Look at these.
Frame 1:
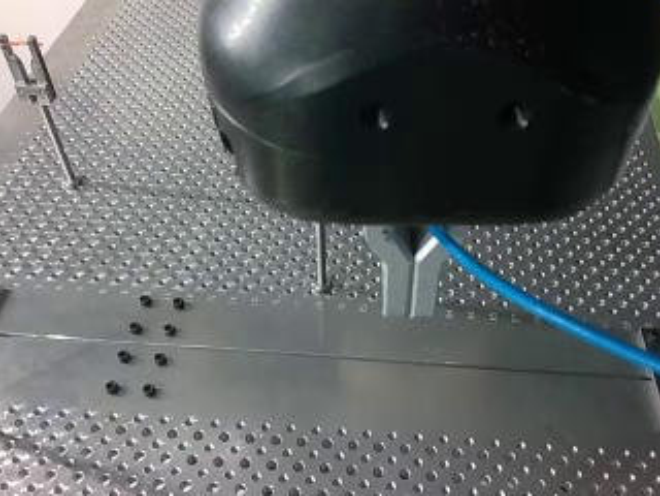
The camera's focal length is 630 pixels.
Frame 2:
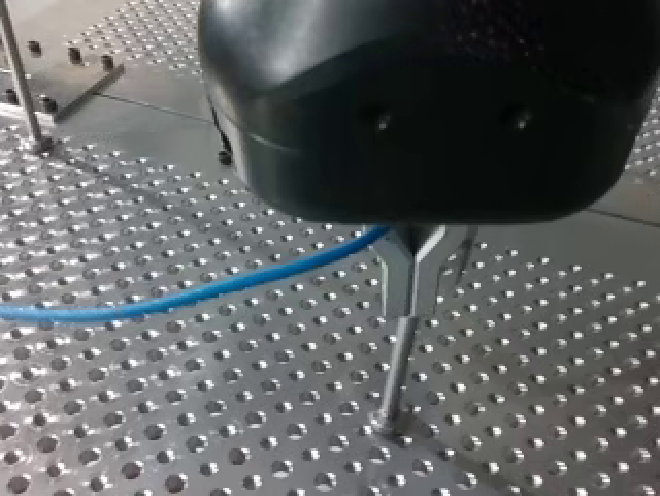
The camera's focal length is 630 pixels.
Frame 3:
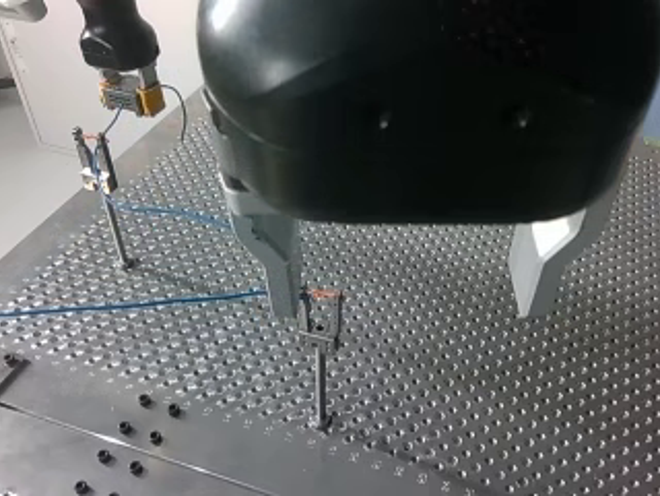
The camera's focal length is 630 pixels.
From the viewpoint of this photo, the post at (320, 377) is 518 mm away.
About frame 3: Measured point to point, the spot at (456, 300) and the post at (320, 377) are 224 mm apart.
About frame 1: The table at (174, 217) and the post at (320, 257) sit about 187 mm from each other.
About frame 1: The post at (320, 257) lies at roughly 562 mm from the camera.
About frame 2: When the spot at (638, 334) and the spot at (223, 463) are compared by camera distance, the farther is the spot at (638, 334).
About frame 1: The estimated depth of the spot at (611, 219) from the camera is 651 mm.
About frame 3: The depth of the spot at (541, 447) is 540 mm.
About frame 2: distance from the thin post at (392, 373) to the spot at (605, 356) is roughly 141 mm
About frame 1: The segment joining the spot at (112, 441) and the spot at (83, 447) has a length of 21 mm.
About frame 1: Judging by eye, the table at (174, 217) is 662 mm from the camera.
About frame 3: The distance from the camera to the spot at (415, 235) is 764 mm.
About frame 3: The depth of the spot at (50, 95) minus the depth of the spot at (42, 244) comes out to 1245 mm.
